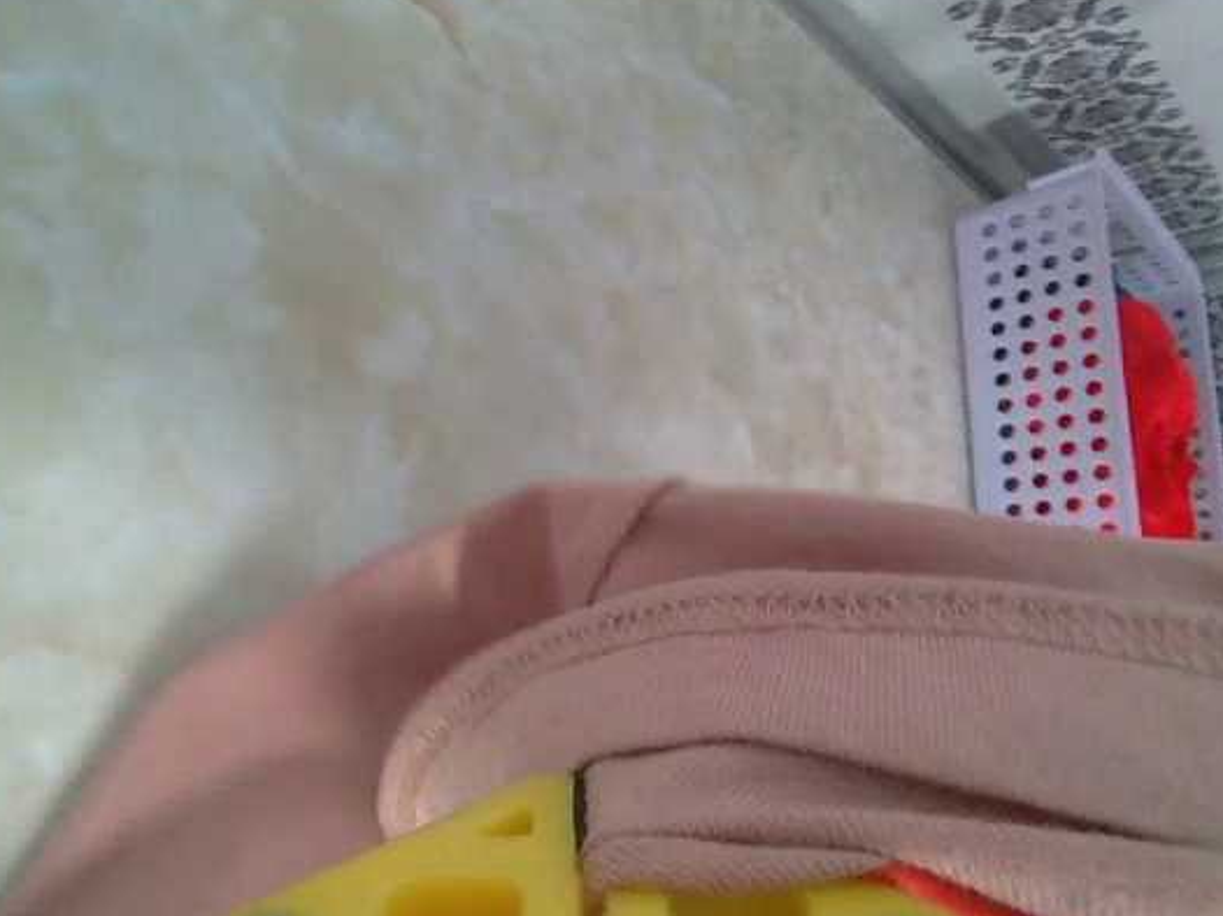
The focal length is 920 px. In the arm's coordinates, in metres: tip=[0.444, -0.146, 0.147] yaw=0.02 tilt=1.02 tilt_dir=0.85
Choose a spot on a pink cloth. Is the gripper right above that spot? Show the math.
Pink cloth: at (796, 687)
Spot straight below the gripper: (594, 829)
Gap right in the picture ≈ 0.001 m
Gap up in the picture ≈ 0.015 m
Picture right, in the arm's axes = (cos(yaw), sin(yaw)) = (cos(0.02), sin(0.02)) = (1.000, 0.020)
Picture up, in the arm's axes = (-sin(yaw), cos(yaw)) = (-0.020, 1.000)
Move = gap right * picture right + gap up * picture up = 0.001 * (1.000, 0.020) + 0.015 * (-0.020, 1.000) = (0.001, 0.015) m
Goal = tip + move = (0.444, -0.146) + (0.001, 0.015) = (0.445, -0.131) m
Length of the move = sqrt(0.001^2 + 0.015^2) = 0.015 m
Lined up (within 0.02 m)? 0.015 < 0.02, so yes
